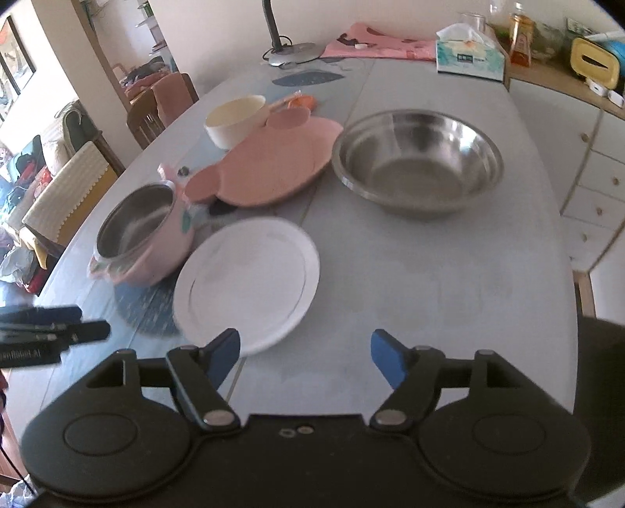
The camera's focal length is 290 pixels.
> depth of the point at (244,371)
Use cm. Tell me briefly.
Roughly 23.9 cm.
> Tell me if the point at (76,156) is farther away than the large steel bowl near (418,162).
yes
> State how much farther from the camera the pink mouse-shaped plate near (270,168) is than the small white plate near (248,279). Use cm. Tell me briefly.
Around 9.5 cm, I think.
> For this image, determine the depth of the point at (512,347). Use cm. Tell me briefly.
It's 19.3 cm away.
> depth from camera for the point at (260,403)
Use cm. Tell me briefly.
I'd estimate 22.0 cm.
